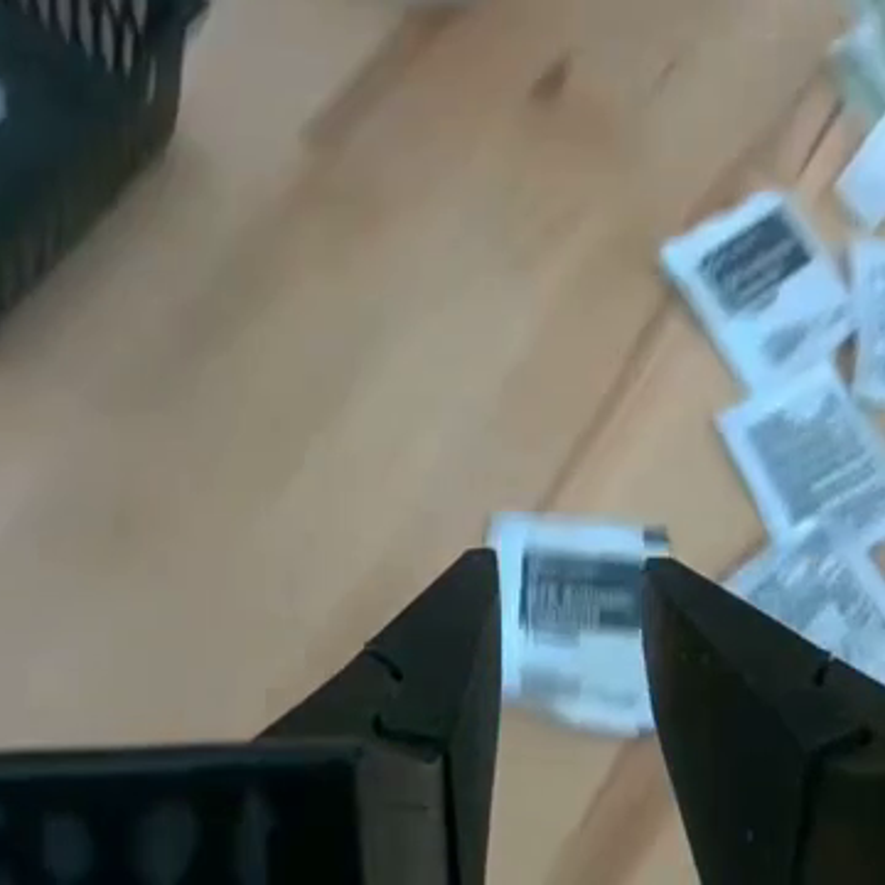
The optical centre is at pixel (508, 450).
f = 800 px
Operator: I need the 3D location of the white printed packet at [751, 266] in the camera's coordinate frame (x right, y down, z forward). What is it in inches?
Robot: (3.0, -2.3, 9.9)
